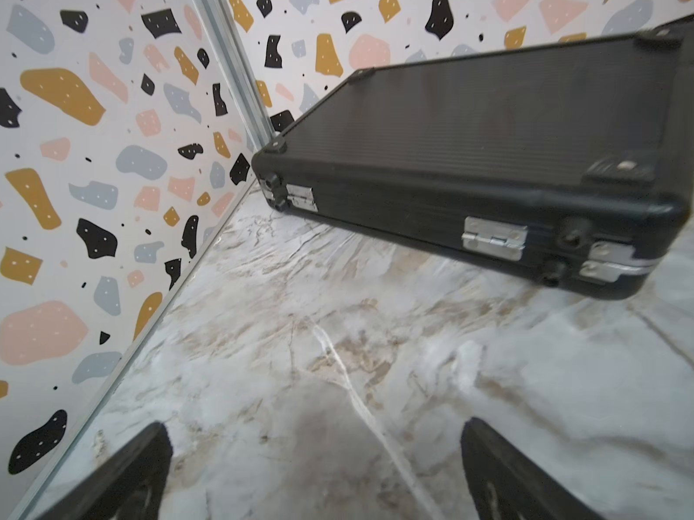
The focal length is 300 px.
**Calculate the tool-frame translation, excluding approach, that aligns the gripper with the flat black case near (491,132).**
right by 118 mm, up by 75 mm

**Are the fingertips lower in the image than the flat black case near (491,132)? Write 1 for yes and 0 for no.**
1

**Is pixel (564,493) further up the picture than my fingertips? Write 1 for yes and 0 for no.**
0

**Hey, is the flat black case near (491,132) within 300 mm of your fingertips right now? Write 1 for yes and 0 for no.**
1

